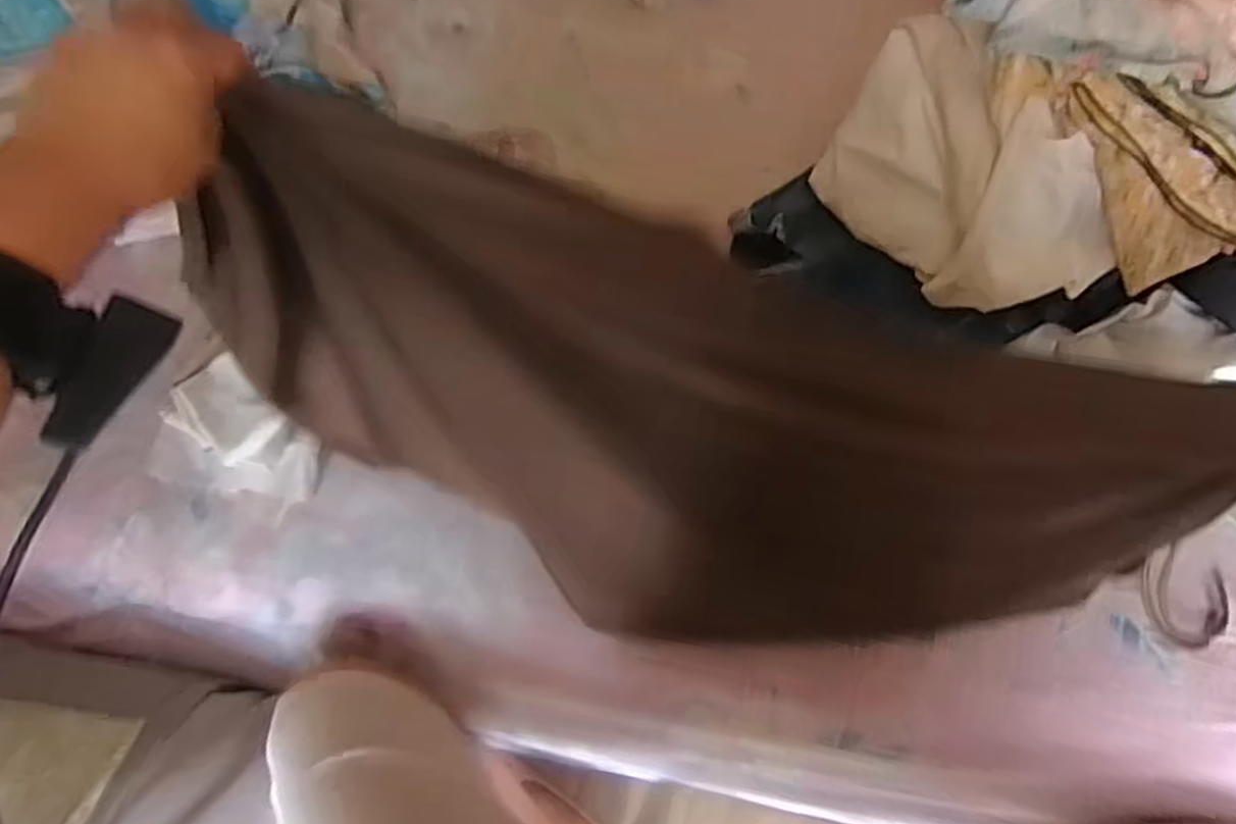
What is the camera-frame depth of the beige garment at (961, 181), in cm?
68.9
